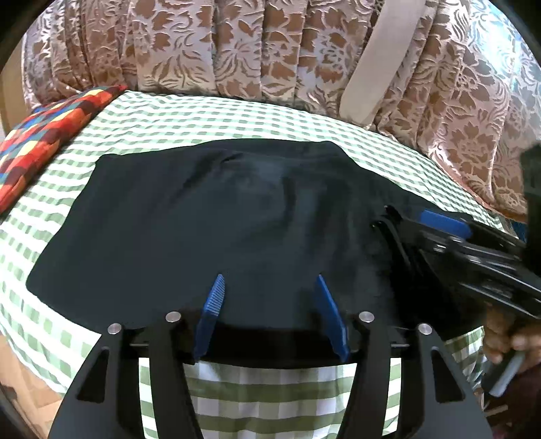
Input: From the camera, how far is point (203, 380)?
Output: approx. 0.108 meters
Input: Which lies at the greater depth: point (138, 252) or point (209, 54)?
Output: point (209, 54)
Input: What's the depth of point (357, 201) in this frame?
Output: approx. 0.217 meters
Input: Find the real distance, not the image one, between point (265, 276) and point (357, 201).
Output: approx. 0.136 meters
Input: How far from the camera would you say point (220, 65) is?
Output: approx. 0.347 meters
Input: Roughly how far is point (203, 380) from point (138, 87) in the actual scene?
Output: approx. 0.618 meters
